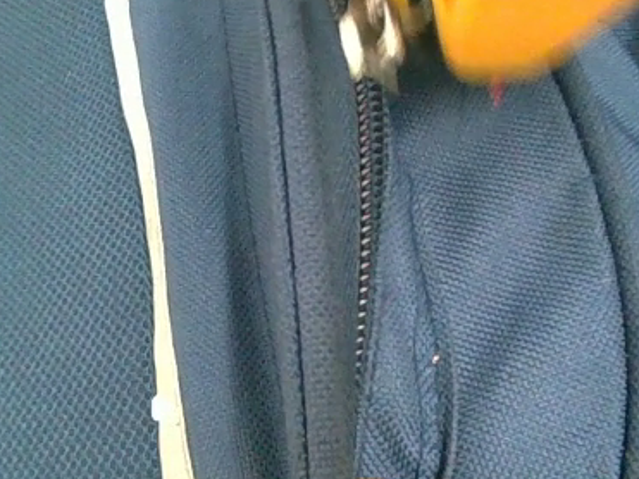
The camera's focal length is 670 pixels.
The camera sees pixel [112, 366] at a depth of 12.2 centimetres.
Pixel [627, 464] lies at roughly 11.0 centimetres from the camera.
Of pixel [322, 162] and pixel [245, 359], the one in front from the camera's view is pixel [322, 162].
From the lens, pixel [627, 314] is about 11.6 centimetres away.
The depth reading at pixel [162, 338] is 11.8 centimetres.
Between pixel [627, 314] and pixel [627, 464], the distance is 2.5 centimetres.
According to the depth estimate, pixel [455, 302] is 11.3 centimetres from the camera.
